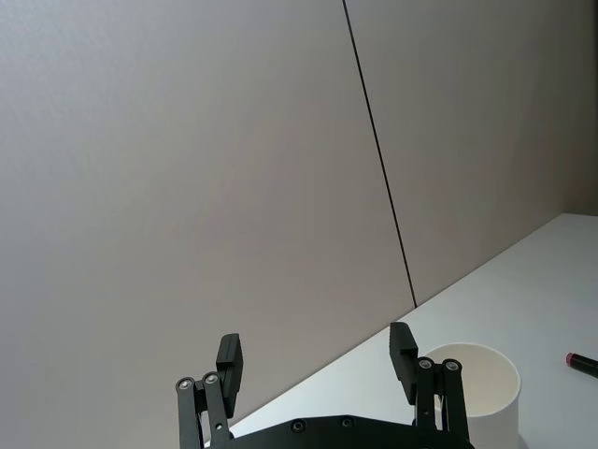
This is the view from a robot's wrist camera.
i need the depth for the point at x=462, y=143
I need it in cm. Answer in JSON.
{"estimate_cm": 62.7}

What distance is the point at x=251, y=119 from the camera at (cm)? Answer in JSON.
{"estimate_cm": 45.4}

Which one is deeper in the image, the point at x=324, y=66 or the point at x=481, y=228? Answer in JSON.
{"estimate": "point at x=481, y=228"}

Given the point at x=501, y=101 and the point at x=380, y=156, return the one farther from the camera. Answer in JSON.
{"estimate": "point at x=501, y=101"}

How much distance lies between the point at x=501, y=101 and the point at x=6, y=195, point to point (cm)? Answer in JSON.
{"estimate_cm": 73.6}

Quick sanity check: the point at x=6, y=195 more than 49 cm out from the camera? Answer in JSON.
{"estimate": false}

